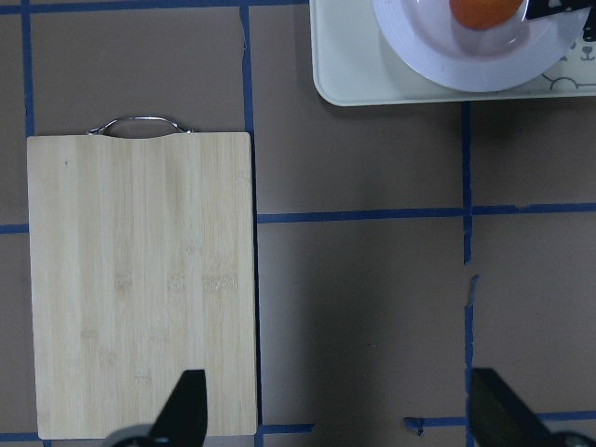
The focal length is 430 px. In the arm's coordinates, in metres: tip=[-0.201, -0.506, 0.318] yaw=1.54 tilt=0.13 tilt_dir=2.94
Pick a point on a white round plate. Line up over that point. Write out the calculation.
White round plate: pixel (499, 58)
Going straight down, the gripper lands at: (308, 279)
Error right in the picture: about 0.217 m
Error up in the picture: about 0.241 m
Picture right, in the arm's axes = (cos(yaw), sin(yaw)) = (cos(1.54), sin(1.54)) = (0.031, 1.000)
Picture up, in the arm's axes = (-sin(yaw), cos(yaw)) = (-1.000, 0.031)
Move = error right * picture right + error up * picture up = 0.217 * (0.031, 1.000) + 0.241 * (-1.000, 0.031) = (-0.234, 0.224) m
Goal = tip + move = (-0.201, -0.506) + (-0.234, 0.224) = (-0.435, -0.282) m
Distance to move = sqrt((-0.234)^2 + 0.224^2) = 0.324 m
Already lined up (within 0.02 m)? 0.324 >= 0.02, so no
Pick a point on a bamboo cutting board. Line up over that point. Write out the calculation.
Bamboo cutting board: pixel (142, 223)
Going straight down, the gripper lands at: (308, 279)
Error right in the picture: about -0.180 m
Error up in the picture: about 0.068 m
Picture right, in the arm's axes = (cos(yaw), sin(yaw)) = (cos(1.54), sin(1.54)) = (0.031, 1.000)
Picture up, in the arm's axes = (-sin(yaw), cos(yaw)) = (-1.000, 0.031)
Move = error right * picture right + error up * picture up = -0.180 * (0.031, 1.000) + 0.068 * (-1.000, 0.031) = (-0.074, -0.178) m
Goal = tip + move = (-0.201, -0.506) + (-0.074, -0.178) = (-0.275, -0.684) m
Distance to move = sqrt((-0.074)^2 + (-0.178)^2) = 0.193 m
Already lined up (within 0.02 m)? 0.193 >= 0.02, so no
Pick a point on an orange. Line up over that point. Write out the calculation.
Orange: pixel (479, 14)
Going straight down, the gripper lands at: (308, 279)
Error right in the picture: about 0.179 m
Error up in the picture: about 0.272 m
Picture right, in the arm's axes = (cos(yaw), sin(yaw)) = (cos(1.54), sin(1.54)) = (0.031, 1.000)
Picture up, in the arm's axes = (-sin(yaw), cos(yaw)) = (-1.000, 0.031)
Move = error right * picture right + error up * picture up = 0.179 * (0.031, 1.000) + 0.272 * (-1.000, 0.031) = (-0.266, 0.187) m
Goal = tip + move = (-0.201, -0.506) + (-0.266, 0.187) = (-0.467, -0.319) m
Distance to move = sqrt((-0.266)^2 + 0.187^2) = 0.325 m
Already lined up (within 0.02 m)? 0.325 >= 0.02, so no
